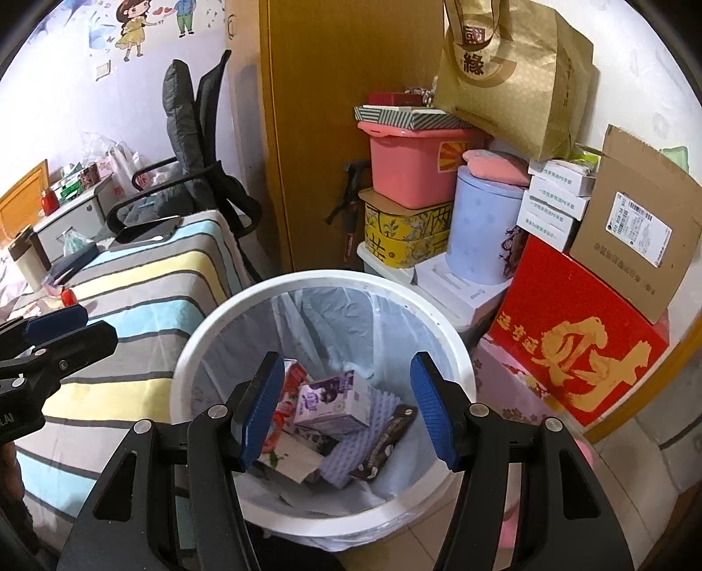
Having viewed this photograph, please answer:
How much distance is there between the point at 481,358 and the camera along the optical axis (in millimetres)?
638

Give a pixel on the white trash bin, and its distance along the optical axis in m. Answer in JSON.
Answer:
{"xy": [198, 347], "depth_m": 0.207}

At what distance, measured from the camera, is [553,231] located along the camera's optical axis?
37.8cm

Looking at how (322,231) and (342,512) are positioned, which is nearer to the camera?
(342,512)

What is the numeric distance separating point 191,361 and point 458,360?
0.708ft

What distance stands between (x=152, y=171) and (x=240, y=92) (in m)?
0.608

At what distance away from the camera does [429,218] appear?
0.648 m

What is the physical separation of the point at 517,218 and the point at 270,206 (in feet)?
2.041

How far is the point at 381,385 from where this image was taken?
30.4 centimetres

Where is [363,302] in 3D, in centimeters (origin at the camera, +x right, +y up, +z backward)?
(2.0, -1.2, -27.9)

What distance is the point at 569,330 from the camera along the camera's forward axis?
0.404m

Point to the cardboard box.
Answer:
[639, 229]

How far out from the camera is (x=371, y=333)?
0.971ft

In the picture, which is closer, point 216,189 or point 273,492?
point 273,492

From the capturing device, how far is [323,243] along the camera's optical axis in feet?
2.606

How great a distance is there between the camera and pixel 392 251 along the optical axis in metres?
0.701

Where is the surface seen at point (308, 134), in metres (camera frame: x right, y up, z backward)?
(-0.086, 0.378, -0.574)

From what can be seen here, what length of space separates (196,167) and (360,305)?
50.9cm

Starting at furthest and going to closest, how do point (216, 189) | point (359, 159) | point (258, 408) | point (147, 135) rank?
point (147, 135)
point (359, 159)
point (216, 189)
point (258, 408)
